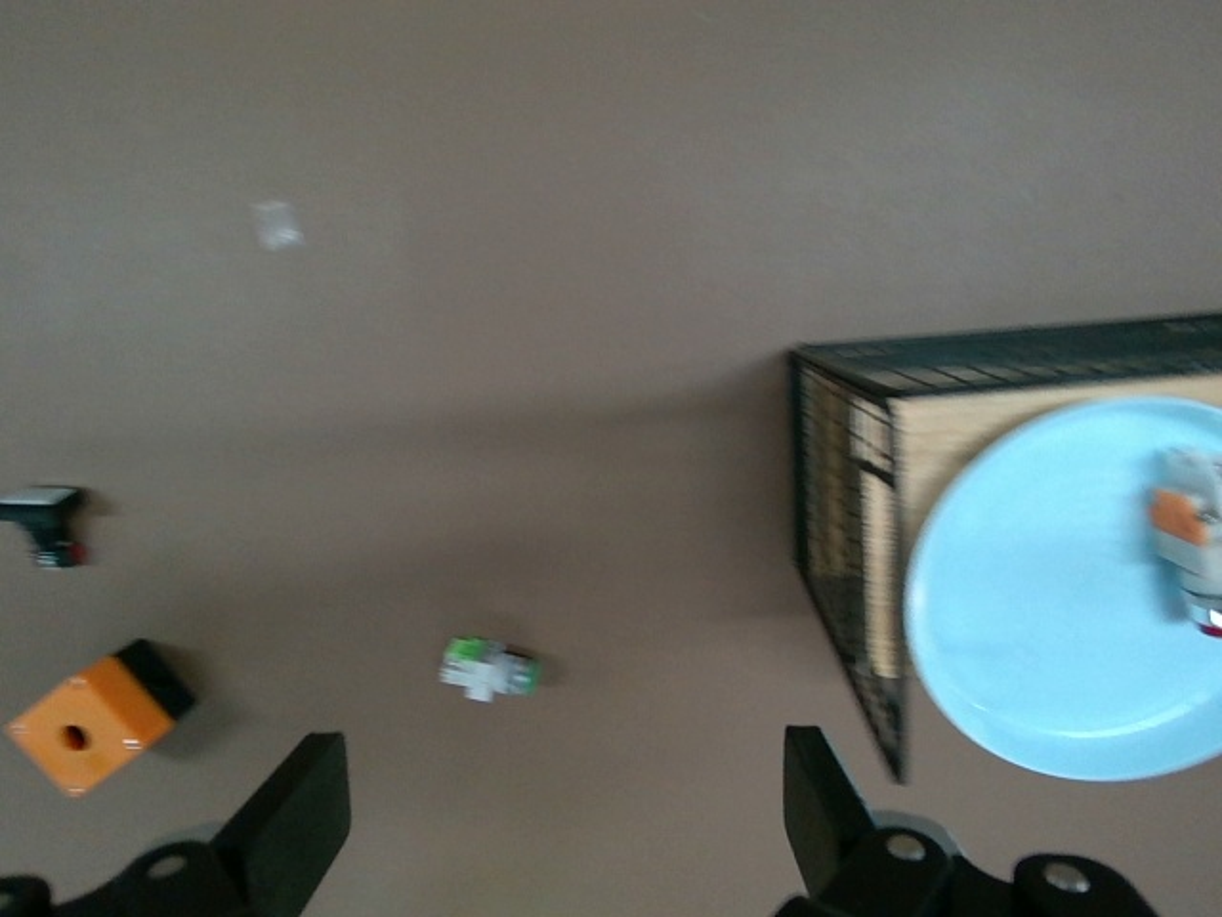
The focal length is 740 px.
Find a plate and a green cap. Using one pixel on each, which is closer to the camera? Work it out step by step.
Plate: pixel (1051, 612), depth ~ 34.2 cm
Green cap: pixel (491, 669), depth ~ 52.8 cm
Compare the depths: 34.2 < 52.8
Closer to the camera: plate
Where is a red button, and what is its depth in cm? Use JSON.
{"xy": [79, 554], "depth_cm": 57.2}
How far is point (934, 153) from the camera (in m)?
0.46
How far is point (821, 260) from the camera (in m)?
0.48
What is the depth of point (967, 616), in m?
0.34
